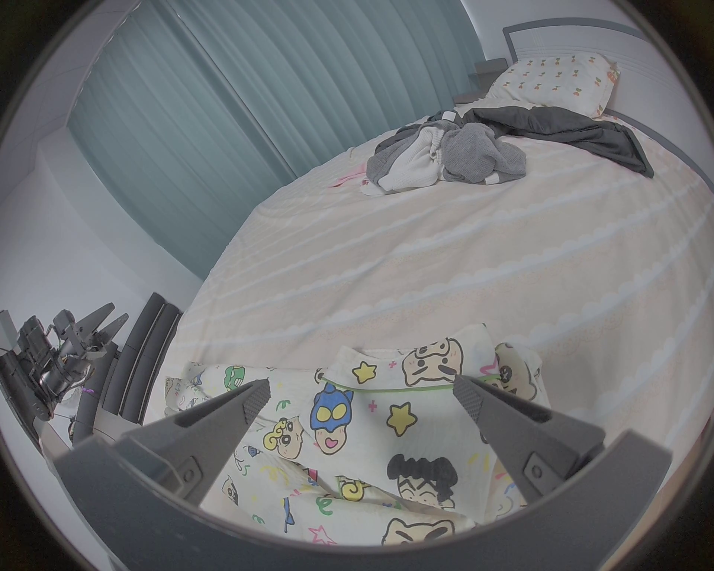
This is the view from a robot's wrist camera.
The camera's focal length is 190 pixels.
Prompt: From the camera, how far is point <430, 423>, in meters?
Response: 0.099 m

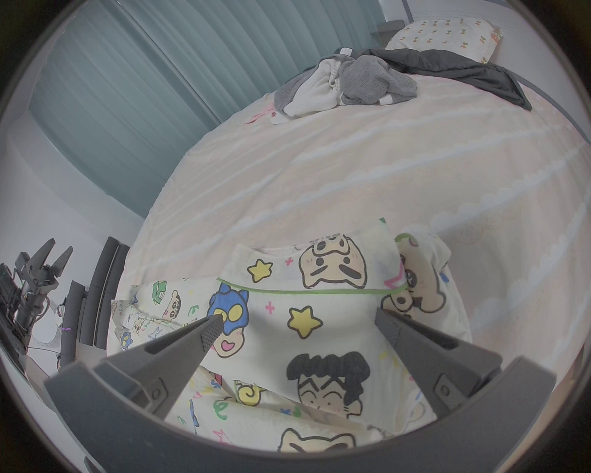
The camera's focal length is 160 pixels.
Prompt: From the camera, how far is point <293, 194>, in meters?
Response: 0.186 m

